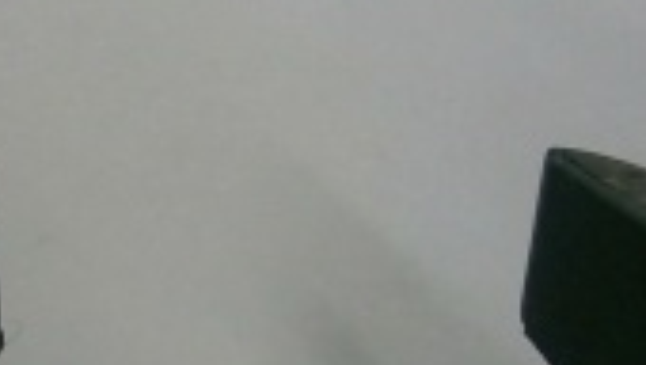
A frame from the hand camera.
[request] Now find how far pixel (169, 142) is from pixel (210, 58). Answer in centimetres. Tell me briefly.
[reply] roughly 2.8 centimeters
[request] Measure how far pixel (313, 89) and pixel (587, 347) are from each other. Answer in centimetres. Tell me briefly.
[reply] approx 11.9 centimeters
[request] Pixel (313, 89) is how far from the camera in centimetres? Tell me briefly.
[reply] Maybe 20.6 centimeters.
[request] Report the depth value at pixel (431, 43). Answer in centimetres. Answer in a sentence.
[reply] Its depth is about 20.8 centimeters.
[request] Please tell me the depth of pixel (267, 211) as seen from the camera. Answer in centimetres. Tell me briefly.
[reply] Around 18.7 centimeters.
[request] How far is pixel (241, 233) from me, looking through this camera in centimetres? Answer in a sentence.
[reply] Its depth is about 18.5 centimeters.
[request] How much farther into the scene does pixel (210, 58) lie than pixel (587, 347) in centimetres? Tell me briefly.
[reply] By about 11.8 centimeters.
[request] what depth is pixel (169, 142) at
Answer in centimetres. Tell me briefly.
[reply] Close to 20.3 centimeters.
